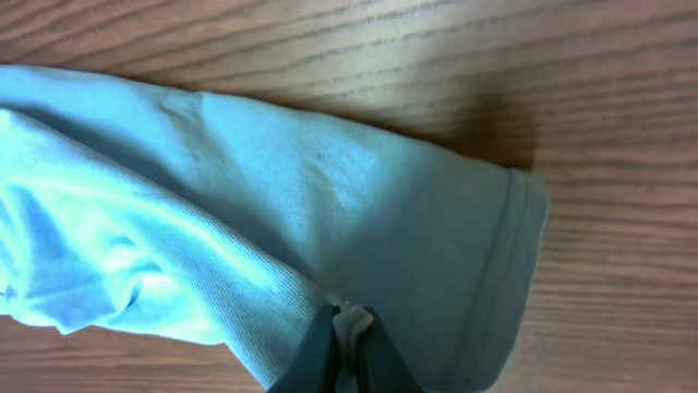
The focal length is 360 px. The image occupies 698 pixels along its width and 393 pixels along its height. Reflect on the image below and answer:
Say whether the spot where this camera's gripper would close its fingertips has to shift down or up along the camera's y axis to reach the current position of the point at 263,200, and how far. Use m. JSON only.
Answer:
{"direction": "up", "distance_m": 0.032}

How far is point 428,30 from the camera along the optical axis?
15.4cm

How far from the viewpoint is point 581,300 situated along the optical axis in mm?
185

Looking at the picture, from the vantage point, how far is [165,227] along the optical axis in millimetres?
183

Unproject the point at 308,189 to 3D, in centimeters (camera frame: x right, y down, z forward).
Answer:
(-1.8, -0.3, 17.1)

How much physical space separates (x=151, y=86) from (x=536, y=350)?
261 mm

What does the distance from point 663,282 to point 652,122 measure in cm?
8.1

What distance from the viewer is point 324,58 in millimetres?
169

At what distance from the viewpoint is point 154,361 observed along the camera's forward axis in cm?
29.4

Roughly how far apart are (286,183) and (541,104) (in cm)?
12.1

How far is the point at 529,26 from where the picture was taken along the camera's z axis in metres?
0.14

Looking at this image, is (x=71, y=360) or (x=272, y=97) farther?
(x=71, y=360)

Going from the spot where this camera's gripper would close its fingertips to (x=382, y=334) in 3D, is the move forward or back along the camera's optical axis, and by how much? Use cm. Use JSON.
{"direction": "back", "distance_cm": 2.0}

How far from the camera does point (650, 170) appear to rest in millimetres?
154

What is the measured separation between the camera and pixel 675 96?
0.14 metres

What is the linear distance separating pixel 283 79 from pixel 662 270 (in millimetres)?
207

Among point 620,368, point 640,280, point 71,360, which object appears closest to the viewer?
point 640,280

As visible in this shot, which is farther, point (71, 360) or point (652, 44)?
point (71, 360)

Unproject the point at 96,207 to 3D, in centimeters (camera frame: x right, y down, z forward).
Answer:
(-14.0, 0.7, 19.6)

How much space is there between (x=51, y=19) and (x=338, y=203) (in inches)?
7.57

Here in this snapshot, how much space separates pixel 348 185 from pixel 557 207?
0.334ft

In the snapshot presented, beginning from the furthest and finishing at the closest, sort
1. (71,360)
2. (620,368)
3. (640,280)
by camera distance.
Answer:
(71,360), (620,368), (640,280)

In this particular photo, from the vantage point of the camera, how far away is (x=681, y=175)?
15.2cm

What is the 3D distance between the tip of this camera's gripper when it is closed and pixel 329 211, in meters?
0.08

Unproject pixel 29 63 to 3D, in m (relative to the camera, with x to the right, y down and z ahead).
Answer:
(-0.190, -0.079, 0.211)

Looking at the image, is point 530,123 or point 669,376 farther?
point 669,376

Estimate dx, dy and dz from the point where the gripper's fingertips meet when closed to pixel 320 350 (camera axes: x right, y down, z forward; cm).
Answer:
(-0.5, -0.5, -2.8)
